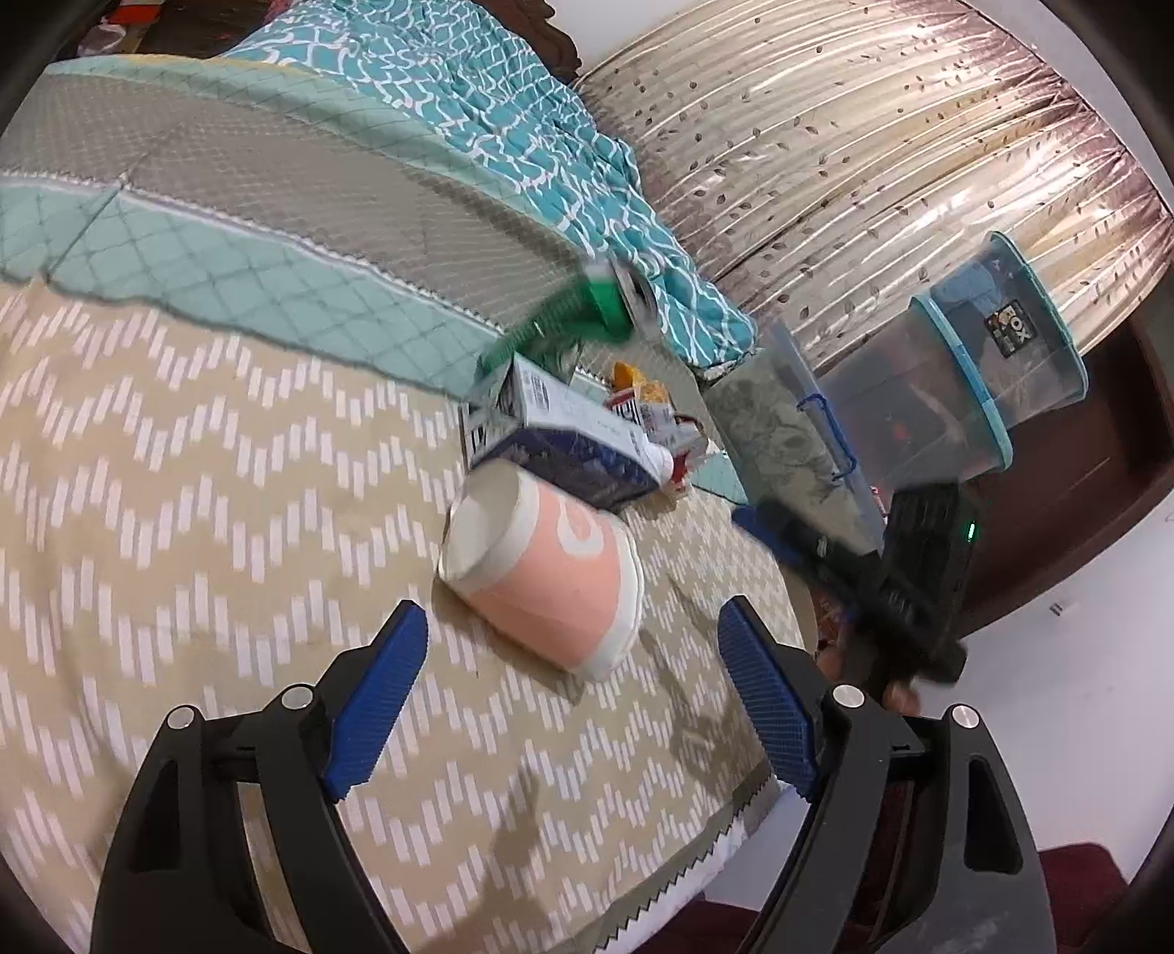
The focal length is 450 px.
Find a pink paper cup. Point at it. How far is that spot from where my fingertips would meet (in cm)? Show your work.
Where the fingertips would meet: pixel (573, 612), depth ≈ 13.1 cm
Pink paper cup: pixel (548, 568), depth ≈ 17.0 cm
Forward = object depth − fingertip depth = 17.0 − 13.1 = 3.9 cm
Right of the fingertips ≈ -1.0 cm
Down from the fingertips ≈ -0.7 cm
Total distance = √(forward² + right² + down²) = √(3.9² + (-1.0)² + (-0.7)²) = 4.1 cm
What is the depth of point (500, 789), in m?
0.151
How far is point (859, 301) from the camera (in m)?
1.127
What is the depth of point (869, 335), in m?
1.127
